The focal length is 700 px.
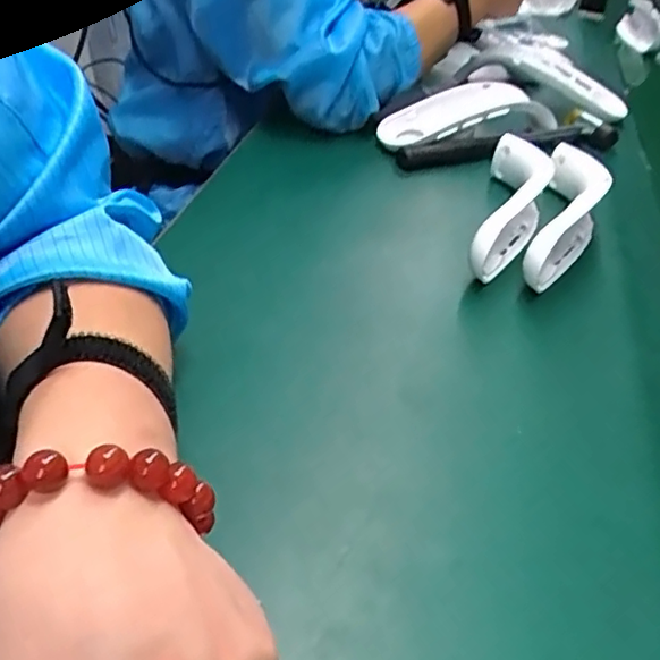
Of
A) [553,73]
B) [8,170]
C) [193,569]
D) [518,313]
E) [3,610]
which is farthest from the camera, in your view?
[553,73]

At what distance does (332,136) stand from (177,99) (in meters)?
0.20

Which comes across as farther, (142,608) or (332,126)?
(332,126)

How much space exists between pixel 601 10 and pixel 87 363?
1.12 metres

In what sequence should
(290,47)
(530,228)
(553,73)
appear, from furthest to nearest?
(553,73)
(290,47)
(530,228)

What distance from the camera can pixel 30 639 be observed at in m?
0.19

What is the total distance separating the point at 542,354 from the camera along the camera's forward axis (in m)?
0.46

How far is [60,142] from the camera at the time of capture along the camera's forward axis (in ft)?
1.06

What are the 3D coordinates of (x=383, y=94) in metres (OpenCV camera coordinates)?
(0.051, -0.223, 0.658)

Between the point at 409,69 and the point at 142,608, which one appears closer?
the point at 142,608

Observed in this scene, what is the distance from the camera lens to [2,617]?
0.20 m

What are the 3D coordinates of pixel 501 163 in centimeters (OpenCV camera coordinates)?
(15.0, -14.5, 60.8)

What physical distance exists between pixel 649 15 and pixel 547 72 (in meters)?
0.30

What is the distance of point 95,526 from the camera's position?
214mm

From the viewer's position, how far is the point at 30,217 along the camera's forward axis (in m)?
0.31

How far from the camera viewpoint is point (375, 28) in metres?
0.62

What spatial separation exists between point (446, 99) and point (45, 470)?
1.828 ft

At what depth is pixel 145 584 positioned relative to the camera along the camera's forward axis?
0.672 feet

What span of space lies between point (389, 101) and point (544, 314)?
0.29 meters

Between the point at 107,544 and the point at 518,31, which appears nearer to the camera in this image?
the point at 107,544

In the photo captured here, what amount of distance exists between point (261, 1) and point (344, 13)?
0.243 feet

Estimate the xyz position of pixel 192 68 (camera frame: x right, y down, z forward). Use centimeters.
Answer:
(-14.5, -27.5, 73.1)

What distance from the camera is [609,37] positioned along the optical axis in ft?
3.50
